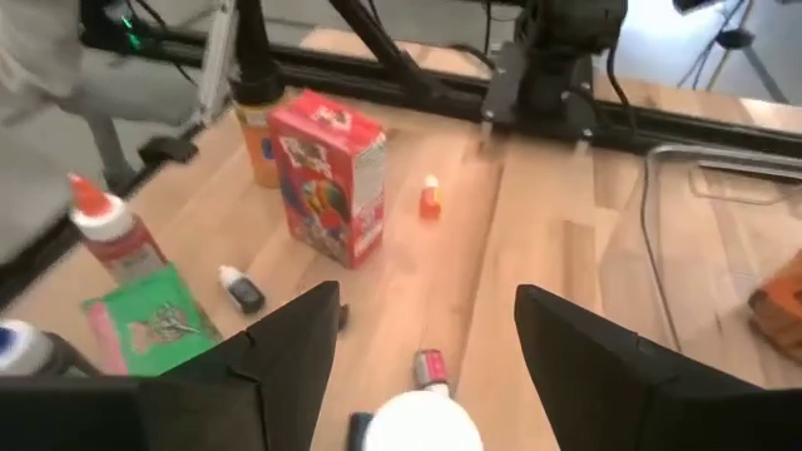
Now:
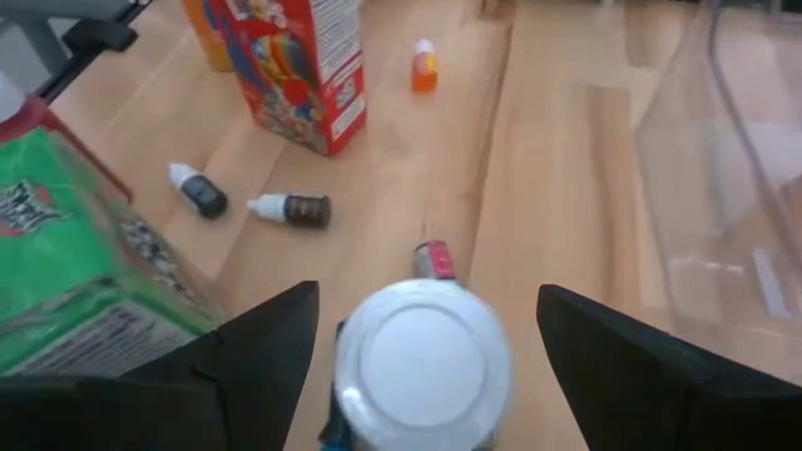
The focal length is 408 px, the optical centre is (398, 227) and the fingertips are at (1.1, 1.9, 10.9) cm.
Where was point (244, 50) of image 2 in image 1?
[295, 187]
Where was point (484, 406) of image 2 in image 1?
out of view
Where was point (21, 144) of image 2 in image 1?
[159, 275]
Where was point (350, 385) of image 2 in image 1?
out of view
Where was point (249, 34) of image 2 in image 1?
[301, 177]
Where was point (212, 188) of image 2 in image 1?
[255, 291]
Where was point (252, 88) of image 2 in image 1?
[294, 210]
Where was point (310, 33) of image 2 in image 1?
[349, 184]
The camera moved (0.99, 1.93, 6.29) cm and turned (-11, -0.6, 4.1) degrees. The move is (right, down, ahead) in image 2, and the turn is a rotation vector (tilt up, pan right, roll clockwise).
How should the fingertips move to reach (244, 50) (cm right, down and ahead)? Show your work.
Same point in image 1: (295, 187)
Lens distortion: small
With the camera's turn undone = (295, 187) rotated by (11, 0.6, -4.1) degrees = (290, 113)
Parallax in y = 113 − 50 = 63 px
Pixels from centre = 113 − 227 = -114 px
Depth = (focal length × move down − pixels from centre × move ahead) / parallax = (408 × 1.93 − (-114) × 6.29) / 63 = (787.44 − (-717.06)) / 63 = 1504.5 / 63 = 23.9 cm
Right of the camera = (x − centre x) × depth / focal length = (244 − 398) × 23.9 / 408 = -9.0 cm
Down from the camera = (y − centre y) × depth / focal length = (50 − 227) × 23.9 / 408 = -10.4 cm
From the fingertips = (right, down, depth) − fingertips = (-9.0, -10.4, 23.9) − (1.1, 1.9, 10.9) = (-10.1, -12.3, 13.0) cm
Between the fingers? no
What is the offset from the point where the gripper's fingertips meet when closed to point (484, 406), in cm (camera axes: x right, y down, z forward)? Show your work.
Same point in image 1: out of view, so can't triangulate
Depth by eye ≈ 9.5 cm
Right of the camera = (x − centre x) × depth / focal length = (484 − 398) × 9.5 / 408 = 2.0 cm
Down from the camera = (y − centre y) × depth / focal length = (406 − 227) × 9.5 / 408 = 4.2 cm
From the fingertips = (right, down, depth) − fingertips = (2.0, 4.2, 9.5) − (1.1, 1.9, 10.9) = (0.9, 2.3, -1.4) cm
Between the fingers? maybe
